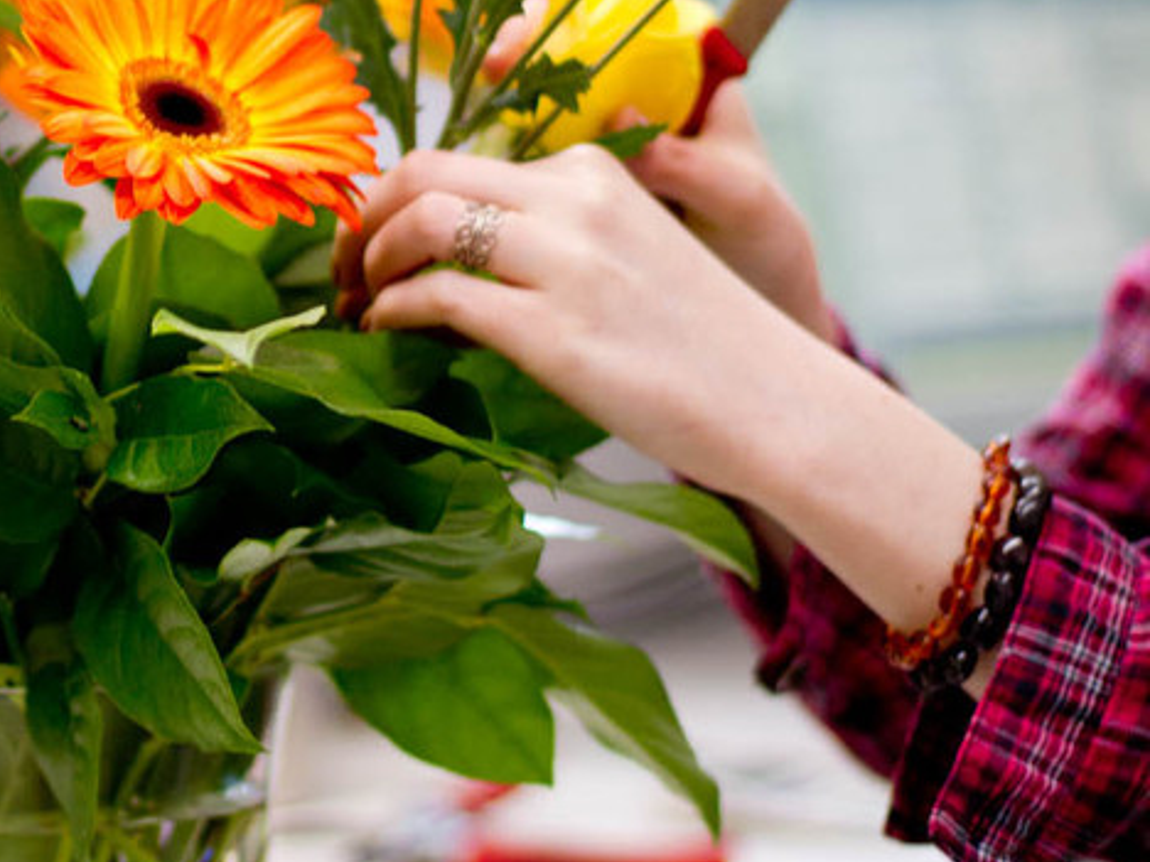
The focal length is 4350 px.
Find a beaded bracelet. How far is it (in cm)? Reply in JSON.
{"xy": [998, 590], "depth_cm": 117.6}
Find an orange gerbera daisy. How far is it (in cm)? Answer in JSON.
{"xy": [190, 87], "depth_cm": 101.6}
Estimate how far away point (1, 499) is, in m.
1.053
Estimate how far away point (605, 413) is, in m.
1.104
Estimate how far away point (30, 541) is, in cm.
105.9
